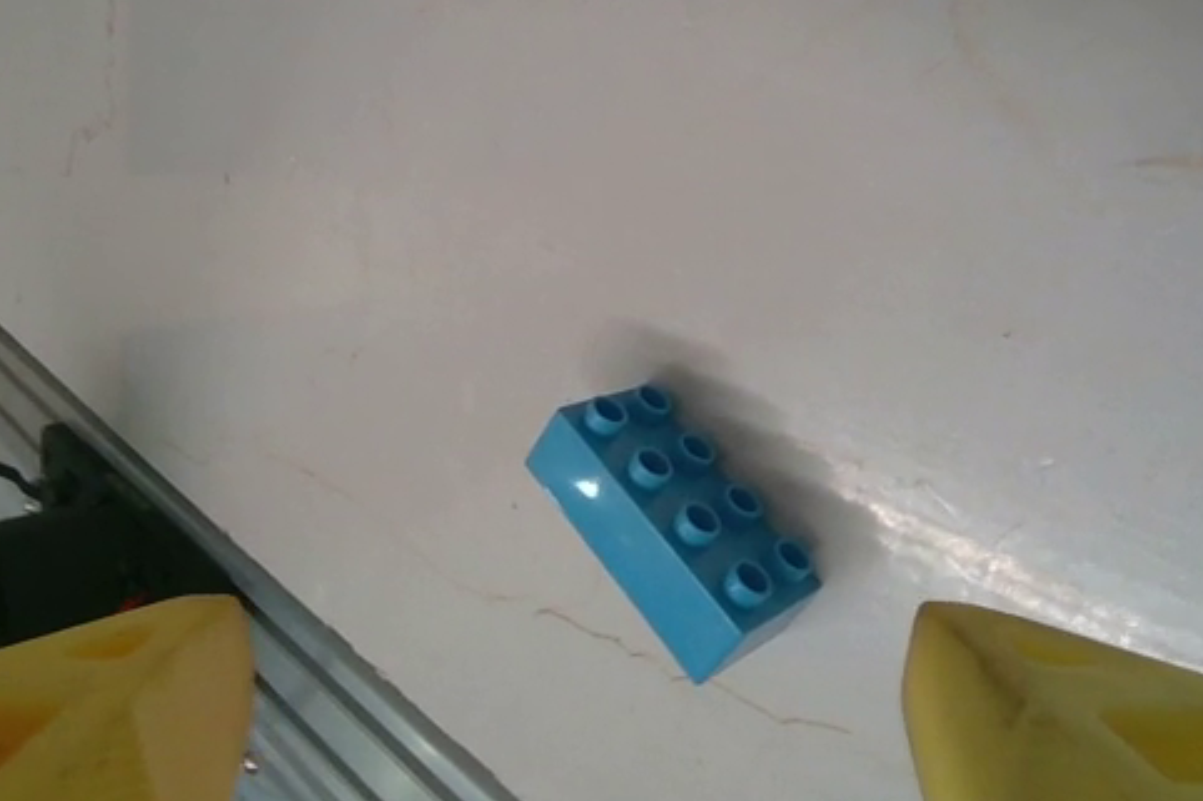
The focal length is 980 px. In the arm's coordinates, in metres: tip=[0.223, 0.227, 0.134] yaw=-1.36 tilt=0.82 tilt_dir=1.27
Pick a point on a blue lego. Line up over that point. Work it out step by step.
Blue lego: at (682, 535)
Going straight down, the gripper lands at: (1019, 432)
Gap right in the image ≈ -0.058 m
Gap up in the image ≈ -0.026 m
Image right, in the arm's axes = (cos(yaw), sin(yaw)) = (cos(-1.36), sin(-1.36)) = (0.209, -0.978)
Image up, in the arm's axes = (-sin(yaw), cos(yaw)) = (0.978, 0.209)
Move = gap right × image right + gap up × image up = -0.058 × (0.209, -0.978) + (-0.026) × (0.978, 0.209) = (-0.038, 0.051) m
Target = tip + move = (0.223, 0.227) + (-0.038, 0.051) = (0.185, 0.278) m
Length of the move = √((-0.038)² + 0.051²) = 0.064 m
Lined up before the move (within 0.02 m)? 0.064 ≥ 0.02, so no
